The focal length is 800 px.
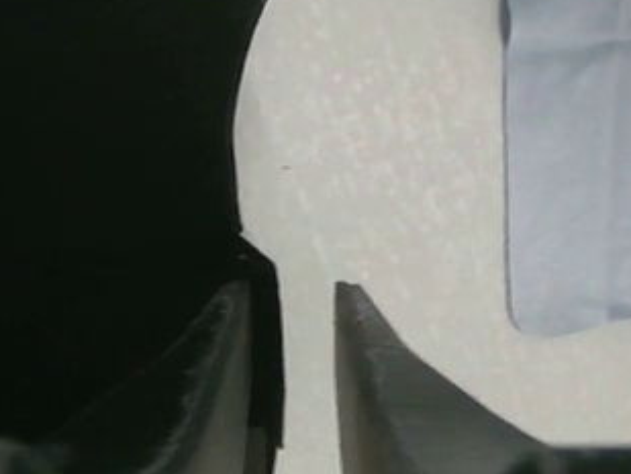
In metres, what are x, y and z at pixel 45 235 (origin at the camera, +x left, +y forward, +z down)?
(0.052, 0.154, 0.000)

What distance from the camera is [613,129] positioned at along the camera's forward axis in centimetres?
19.7

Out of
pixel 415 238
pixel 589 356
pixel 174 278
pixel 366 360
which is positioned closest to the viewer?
pixel 366 360

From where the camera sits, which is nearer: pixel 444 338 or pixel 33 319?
pixel 33 319

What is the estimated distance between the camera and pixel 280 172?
0.171 meters

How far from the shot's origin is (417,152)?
180mm

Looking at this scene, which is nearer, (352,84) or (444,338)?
(352,84)

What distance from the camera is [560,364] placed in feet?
0.687

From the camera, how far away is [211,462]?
0.095 meters

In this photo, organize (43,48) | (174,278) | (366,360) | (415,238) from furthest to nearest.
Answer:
1. (415,238)
2. (174,278)
3. (43,48)
4. (366,360)

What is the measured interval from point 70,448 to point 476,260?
13.4 centimetres

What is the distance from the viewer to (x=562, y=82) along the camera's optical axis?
189 millimetres

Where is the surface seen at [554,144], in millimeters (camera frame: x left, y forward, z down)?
(-58, 192, -23)

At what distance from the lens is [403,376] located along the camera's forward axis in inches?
3.86

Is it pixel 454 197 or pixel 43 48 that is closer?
pixel 43 48

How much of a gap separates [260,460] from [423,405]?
0.341ft

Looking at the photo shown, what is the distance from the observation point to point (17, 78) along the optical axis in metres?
0.144

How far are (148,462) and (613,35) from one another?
0.163 m

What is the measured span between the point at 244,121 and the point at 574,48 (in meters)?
0.082

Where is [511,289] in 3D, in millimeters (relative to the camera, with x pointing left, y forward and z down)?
(-48, 198, 13)

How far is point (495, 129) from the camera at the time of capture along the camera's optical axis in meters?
0.186

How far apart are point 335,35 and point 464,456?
0.372 feet

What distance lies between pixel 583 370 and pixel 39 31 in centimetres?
15.7
